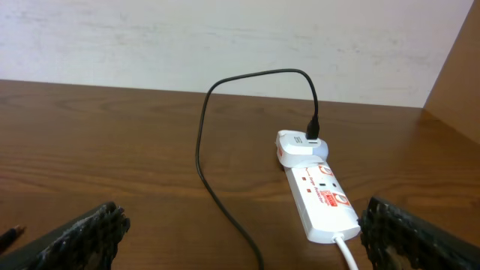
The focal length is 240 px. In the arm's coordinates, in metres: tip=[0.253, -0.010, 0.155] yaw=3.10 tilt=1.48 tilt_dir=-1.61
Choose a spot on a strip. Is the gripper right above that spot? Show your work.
Strip: at (322, 196)
Where the gripper would land: below the picture
Error right in the picture ≈ 0.112 m
Error up in the picture ≈ 0.158 m
Picture right, in the arm's axes = (cos(yaw), sin(yaw)) = (cos(3.10), sin(3.10)) = (-0.999, 0.042)
Picture up, in the arm's axes = (-sin(yaw), cos(yaw)) = (-0.042, -0.999)
Move = error right × picture right + error up × picture up = 0.112 × (-0.999, 0.042) + 0.158 × (-0.042, -0.999) = (-0.119, -0.153) m
Goal = tip + move = (0.253, -0.010) + (-0.119, -0.153) = (0.134, -0.163) m
Distance to move = √((-0.119)² + (-0.153)²) = 0.194 m
Lined up (within 0.02 m)? 0.194 ≥ 0.02, so no
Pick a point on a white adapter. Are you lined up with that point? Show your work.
White adapter: at (295, 145)
Where the gripper would land: below the picture
Error right in the picture ≈ 0.087 m
Error up in the picture ≈ 0.229 m
Picture right, in the arm's axes = (cos(yaw), sin(yaw)) = (cos(3.10), sin(3.10)) = (-0.999, 0.042)
Picture up, in the arm's axes = (-sin(yaw), cos(yaw)) = (-0.042, -0.999)
Move = error right × picture right + error up × picture up = 0.087 × (-0.999, 0.042) + 0.229 × (-0.042, -0.999) = (-0.097, -0.225) m
Goal = tip + move = (0.253, -0.010) + (-0.097, -0.225) = (0.156, -0.235) m
Distance to move = √((-0.097)² + (-0.225)²) = 0.245 m
Lined up (within 0.02 m)? 0.245 ≥ 0.02, so no
